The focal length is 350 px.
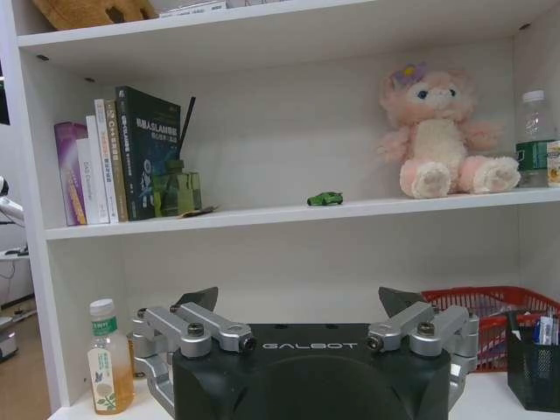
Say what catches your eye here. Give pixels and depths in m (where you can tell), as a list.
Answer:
- juice bottle [108, 369]: 0.617 m
- tiny green toy car [325, 198]: 0.634 m
- red basket [490, 315]
- black pen holder [535, 367]: 0.540 m

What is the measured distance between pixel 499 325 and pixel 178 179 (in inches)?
26.48

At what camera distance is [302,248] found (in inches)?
32.82

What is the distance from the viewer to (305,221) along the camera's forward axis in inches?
32.52

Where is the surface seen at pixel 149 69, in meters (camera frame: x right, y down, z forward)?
(-0.293, -0.323, 0.758)

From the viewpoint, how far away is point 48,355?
890 mm

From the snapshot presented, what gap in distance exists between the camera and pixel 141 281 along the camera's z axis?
2.887 ft

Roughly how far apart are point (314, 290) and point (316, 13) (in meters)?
0.587

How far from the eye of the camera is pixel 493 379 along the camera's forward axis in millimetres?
634

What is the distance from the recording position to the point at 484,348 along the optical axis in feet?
2.111

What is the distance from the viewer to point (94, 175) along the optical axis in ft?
2.203

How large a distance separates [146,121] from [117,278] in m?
0.401

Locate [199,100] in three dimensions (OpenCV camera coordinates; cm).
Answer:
(-19.6, -27.6, 82.4)

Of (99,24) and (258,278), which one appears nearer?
(99,24)

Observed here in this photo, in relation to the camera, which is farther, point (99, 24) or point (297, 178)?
point (297, 178)

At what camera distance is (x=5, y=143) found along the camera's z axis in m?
3.968

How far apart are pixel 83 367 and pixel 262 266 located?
1.412ft

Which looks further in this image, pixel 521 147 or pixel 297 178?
pixel 297 178
